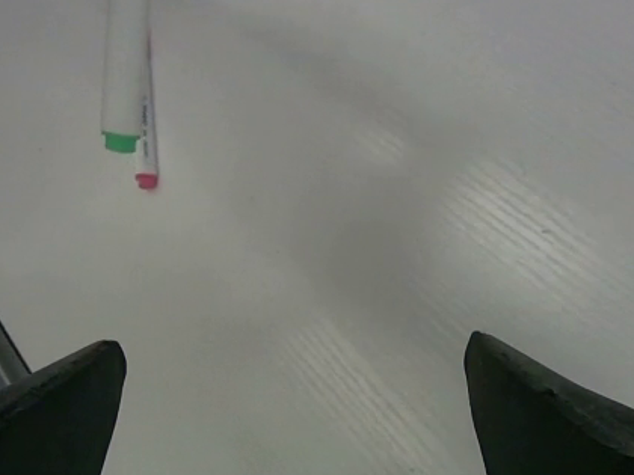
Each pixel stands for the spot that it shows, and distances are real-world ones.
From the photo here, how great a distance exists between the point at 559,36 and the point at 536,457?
232 mm

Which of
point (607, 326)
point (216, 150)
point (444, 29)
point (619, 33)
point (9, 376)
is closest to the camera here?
point (607, 326)

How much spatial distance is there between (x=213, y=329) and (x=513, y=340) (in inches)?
6.32

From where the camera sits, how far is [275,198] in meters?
0.330

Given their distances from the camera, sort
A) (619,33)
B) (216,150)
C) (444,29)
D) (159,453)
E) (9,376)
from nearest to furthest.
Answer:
(619,33), (444,29), (159,453), (216,150), (9,376)

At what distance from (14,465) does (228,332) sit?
233 mm

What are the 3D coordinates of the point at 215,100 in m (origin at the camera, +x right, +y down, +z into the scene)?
(-0.062, -0.082, 0.365)

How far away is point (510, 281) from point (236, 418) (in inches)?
6.19

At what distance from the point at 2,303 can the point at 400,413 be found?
0.299m

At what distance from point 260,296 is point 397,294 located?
0.254 ft

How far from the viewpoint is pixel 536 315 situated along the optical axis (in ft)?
0.842

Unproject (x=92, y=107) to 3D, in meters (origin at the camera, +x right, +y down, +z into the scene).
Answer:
(-0.154, -0.089, 0.413)

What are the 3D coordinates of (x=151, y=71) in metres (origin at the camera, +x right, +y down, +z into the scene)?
(-0.108, -0.108, 0.394)

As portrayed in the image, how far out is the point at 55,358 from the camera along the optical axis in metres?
0.381

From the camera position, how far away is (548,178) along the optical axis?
26.7 cm

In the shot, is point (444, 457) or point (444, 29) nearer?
point (444, 457)

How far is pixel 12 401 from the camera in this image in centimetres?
9.9

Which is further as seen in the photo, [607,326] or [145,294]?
[145,294]

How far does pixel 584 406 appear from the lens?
3.74 inches

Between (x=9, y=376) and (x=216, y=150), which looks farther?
(x=9, y=376)

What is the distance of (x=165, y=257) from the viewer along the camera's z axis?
35.7 cm

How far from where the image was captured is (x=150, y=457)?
331 millimetres

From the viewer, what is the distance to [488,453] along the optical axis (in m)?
0.130
